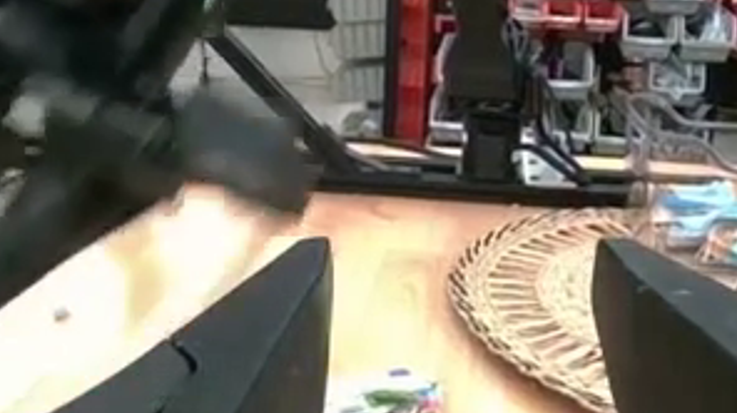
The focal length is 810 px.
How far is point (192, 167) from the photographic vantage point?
0.234 metres

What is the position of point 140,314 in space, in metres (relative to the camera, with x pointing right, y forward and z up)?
(-0.151, 0.549, -0.071)

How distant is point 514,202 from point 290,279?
0.695 meters

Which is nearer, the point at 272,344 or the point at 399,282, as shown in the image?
the point at 272,344

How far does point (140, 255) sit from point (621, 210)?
0.425 meters

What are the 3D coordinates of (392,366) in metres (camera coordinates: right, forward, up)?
(0.015, 0.492, -0.095)

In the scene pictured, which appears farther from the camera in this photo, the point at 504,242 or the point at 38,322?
the point at 504,242

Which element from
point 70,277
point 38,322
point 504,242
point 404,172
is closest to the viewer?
point 38,322

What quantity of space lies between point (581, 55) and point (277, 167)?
7.601 feet

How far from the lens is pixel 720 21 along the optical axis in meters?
2.269

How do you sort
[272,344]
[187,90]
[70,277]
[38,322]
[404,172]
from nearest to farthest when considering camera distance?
[272,344]
[187,90]
[38,322]
[70,277]
[404,172]

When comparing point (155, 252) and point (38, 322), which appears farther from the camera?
point (155, 252)

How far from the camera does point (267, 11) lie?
13.032 feet

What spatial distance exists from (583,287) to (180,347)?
54.1 centimetres

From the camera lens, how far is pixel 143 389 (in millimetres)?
67

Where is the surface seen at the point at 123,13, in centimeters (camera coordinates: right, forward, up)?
(-7.8, 25.3, 6.1)

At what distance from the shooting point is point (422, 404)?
1.404 feet

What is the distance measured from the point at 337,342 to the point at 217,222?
237 mm

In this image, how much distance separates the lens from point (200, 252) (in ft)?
2.132

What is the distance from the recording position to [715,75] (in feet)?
8.035

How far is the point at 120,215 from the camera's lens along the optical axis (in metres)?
0.278

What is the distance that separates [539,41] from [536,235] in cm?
189.6

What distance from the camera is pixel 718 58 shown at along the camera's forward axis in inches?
89.12
